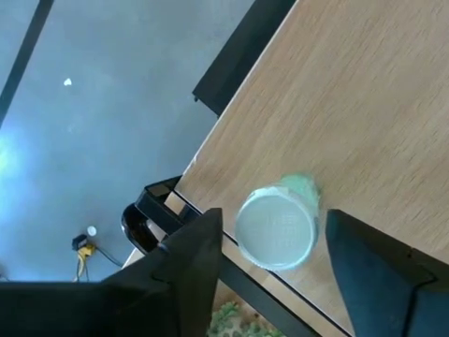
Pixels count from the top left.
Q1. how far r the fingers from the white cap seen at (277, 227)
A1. ~1.4 cm

